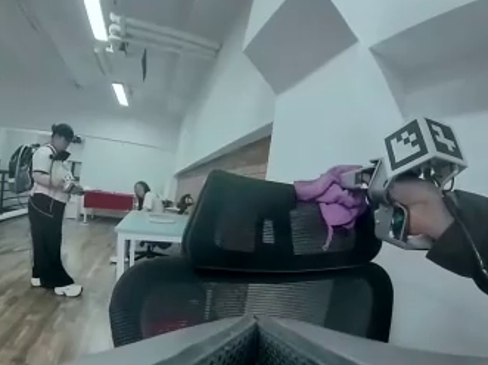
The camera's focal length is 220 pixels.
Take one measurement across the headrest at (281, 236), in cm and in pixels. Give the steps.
Real span ≈ 15.4 cm
Edge pixels: (279, 273), (286, 185)
Span in pixels = √((286 − 279)² + (273 − 185)²) = 88 px
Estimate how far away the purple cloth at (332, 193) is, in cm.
39.7
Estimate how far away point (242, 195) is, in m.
0.341
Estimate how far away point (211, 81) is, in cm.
242.3
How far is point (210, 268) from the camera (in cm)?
31.6
